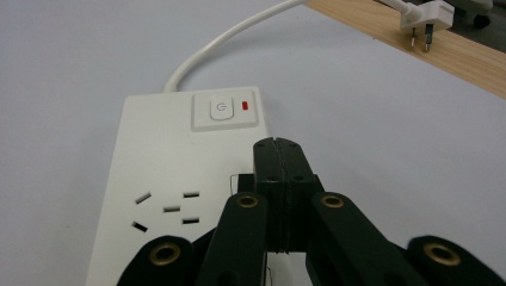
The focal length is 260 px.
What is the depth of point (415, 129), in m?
0.18
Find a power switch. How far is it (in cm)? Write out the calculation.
Position in the image: (222, 103)
Edge pixels: (210, 107), (233, 107)
Size in pixels = 233 − 210 = 23 px
Actual size ≈ 1.3 cm
Distance = focal length × actual size ÷ size in pixels = 260 × 1.3 ÷ 23 = 14.7 cm
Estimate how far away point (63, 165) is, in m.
0.16
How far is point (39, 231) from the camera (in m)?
0.14
